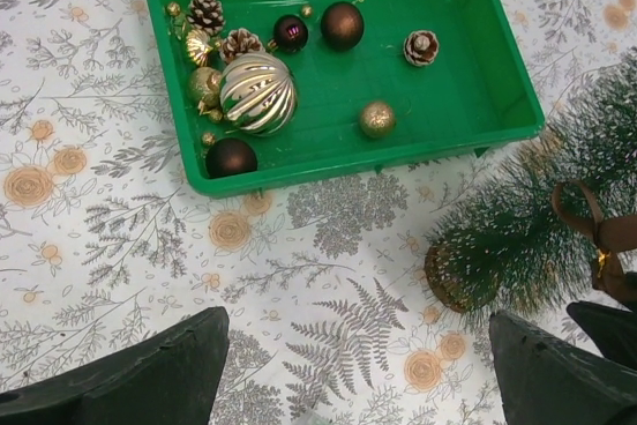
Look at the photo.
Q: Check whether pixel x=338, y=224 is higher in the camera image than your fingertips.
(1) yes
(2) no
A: (1)
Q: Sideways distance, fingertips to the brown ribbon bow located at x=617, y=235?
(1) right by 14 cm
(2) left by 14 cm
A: (1)
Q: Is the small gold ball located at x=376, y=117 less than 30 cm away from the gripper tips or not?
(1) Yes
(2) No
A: (2)
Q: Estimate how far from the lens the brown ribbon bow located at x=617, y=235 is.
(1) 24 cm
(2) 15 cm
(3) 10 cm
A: (1)
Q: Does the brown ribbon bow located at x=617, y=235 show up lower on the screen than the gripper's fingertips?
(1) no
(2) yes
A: (1)
